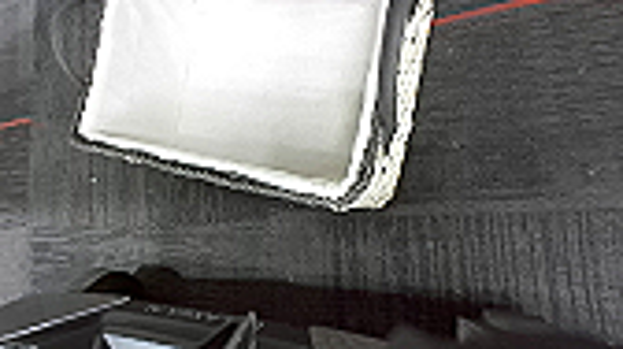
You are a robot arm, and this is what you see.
Q1. Say the depth of the point at [205, 209]. Give it in cm.
A1. 53.7 cm

Q2. Compared with the basket seen at [242, 83], is the point at [554, 284] farther from the camera? (Y/N)
A2. N

Q3. What's the camera depth reading for the point at [446, 124], in cm?
A3. 40.2 cm

Q4. What is the true 3D distance from the basket seen at [242, 83] to the point at [265, 35], in cm?
A4. 8.0 cm

Q5. Estimate how far the point at [487, 31] lies from the point at [554, 284] in the physical scene. Give it in cm.
A5. 29.8 cm

